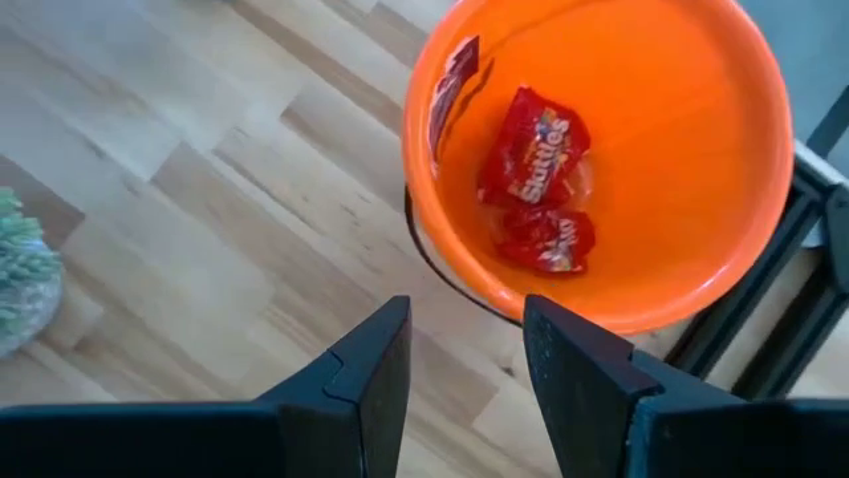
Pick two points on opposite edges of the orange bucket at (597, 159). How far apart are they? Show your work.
Real size: about 16.7 cm
Edges: (405, 167), (792, 167)
Apparent size = 792 - 405 = 387 px
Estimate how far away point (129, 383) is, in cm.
29.6
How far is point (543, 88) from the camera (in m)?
0.277
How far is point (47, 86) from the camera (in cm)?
29.8
